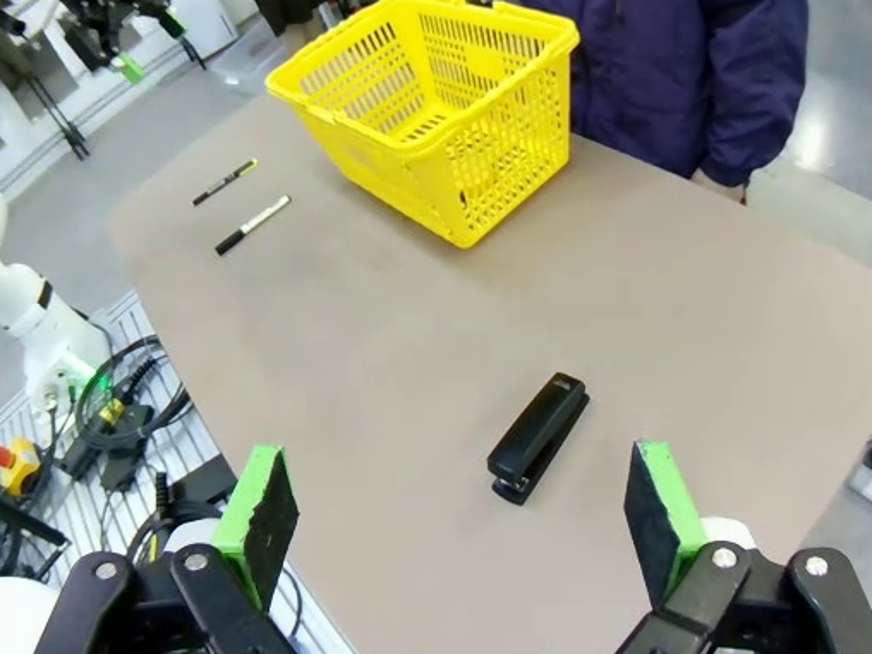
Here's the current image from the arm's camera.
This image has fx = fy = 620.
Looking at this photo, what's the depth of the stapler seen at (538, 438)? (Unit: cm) ~50.3 centimetres
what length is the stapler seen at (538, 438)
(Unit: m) ~0.122 metres
